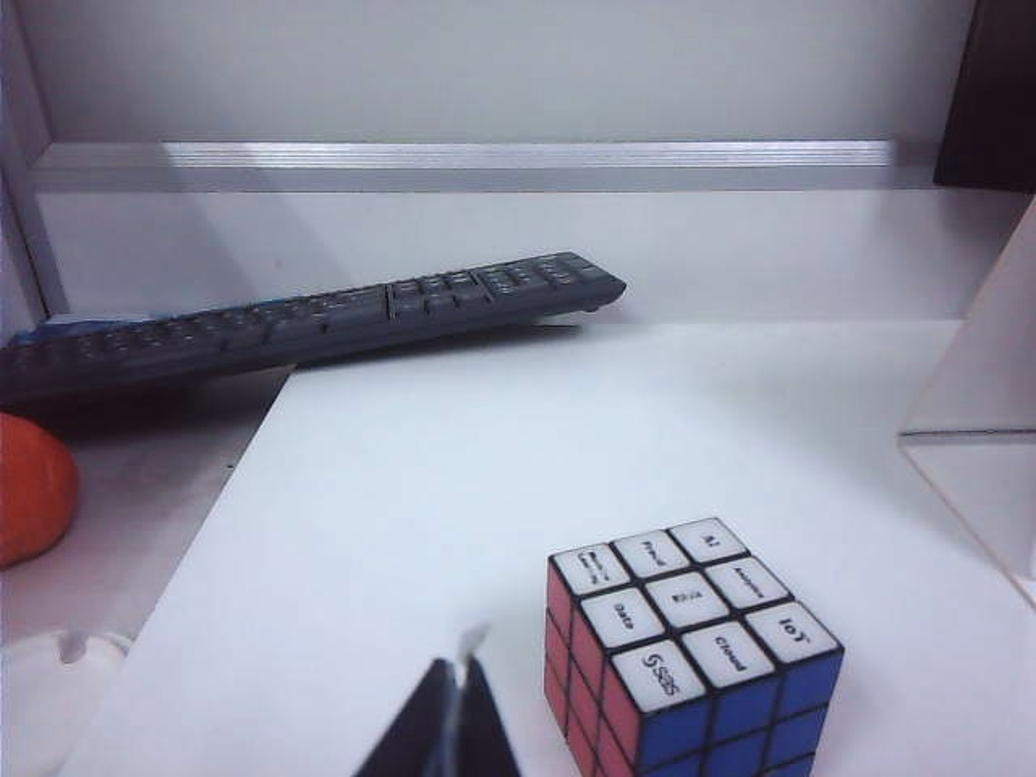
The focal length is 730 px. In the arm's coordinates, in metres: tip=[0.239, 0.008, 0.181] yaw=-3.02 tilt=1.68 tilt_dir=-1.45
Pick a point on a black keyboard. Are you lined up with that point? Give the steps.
Black keyboard: pixel (309, 316)
Spot straight below the gripper: below the image
Gap right in the image ≈ -0.137 m
Gap up in the image ≈ 0.384 m
Image right, in the arm's axes = (cos(yaw), sin(yaw)) = (cos(-3.02), sin(-3.02)) = (-0.993, -0.121)
Image up, in the arm's axes = (-sin(yaw), cos(yaw)) = (0.121, -0.993)
Move = gap right × image right + gap up × image up = -0.137 × (-0.993, -0.121) + 0.384 × (0.121, -0.993) = (0.183, -0.365) m
Goal = tip + move = (0.239, 0.008) + (0.183, -0.365) = (0.422, -0.357) m
Distance to move = √(0.183² + (-0.365)²) = 0.408 m
Lined up (within 0.02 m)? 0.408 ≥ 0.02, so no
